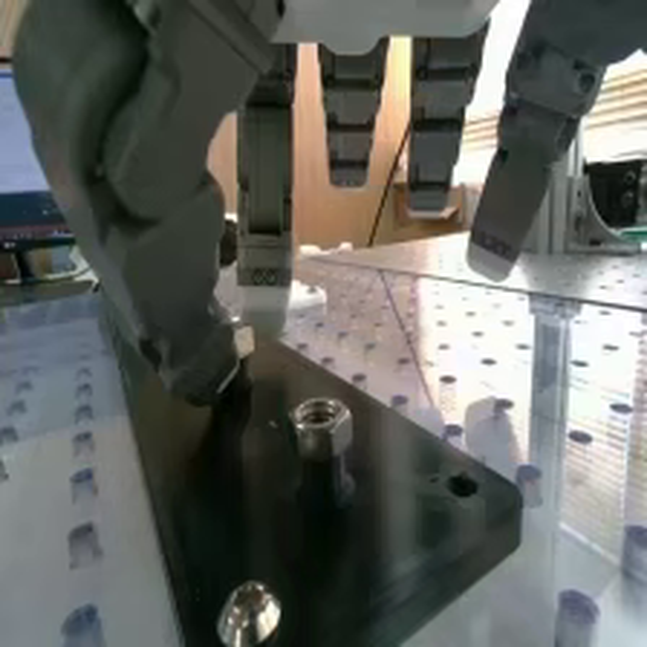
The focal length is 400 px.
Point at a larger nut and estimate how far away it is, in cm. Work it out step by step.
Pixel: (324, 428)
Edges: (296, 430), (350, 430)
Apparent size = 350 − 296 = 54 px
Physical size ≈ 1.2 cm
Distance = focal length × physical size ÷ apparent size = 400 × 1.2 ÷ 54 = 8.9 cm
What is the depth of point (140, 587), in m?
0.081
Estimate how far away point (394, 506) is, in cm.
8.5
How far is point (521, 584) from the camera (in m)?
0.073
